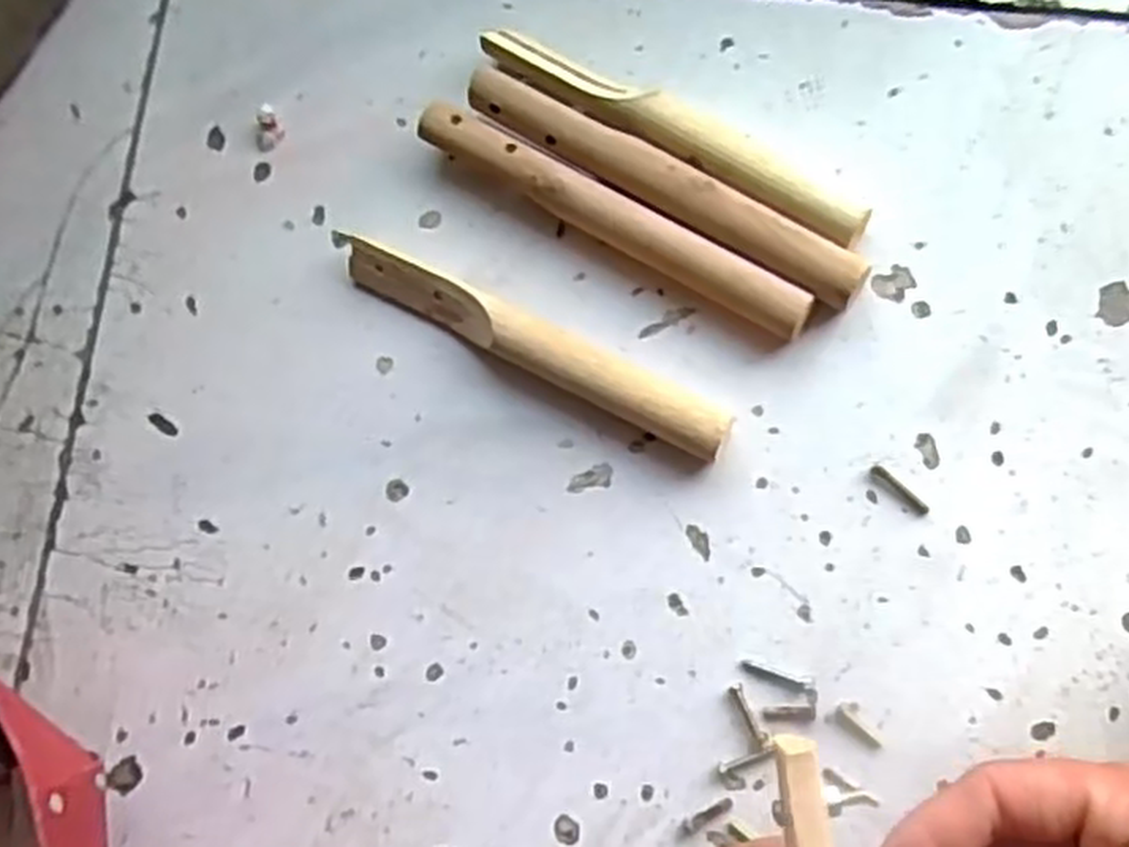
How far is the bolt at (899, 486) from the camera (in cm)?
38.5
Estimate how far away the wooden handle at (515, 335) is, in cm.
39.9
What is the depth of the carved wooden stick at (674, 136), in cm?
40.4
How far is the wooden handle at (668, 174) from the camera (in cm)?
39.8
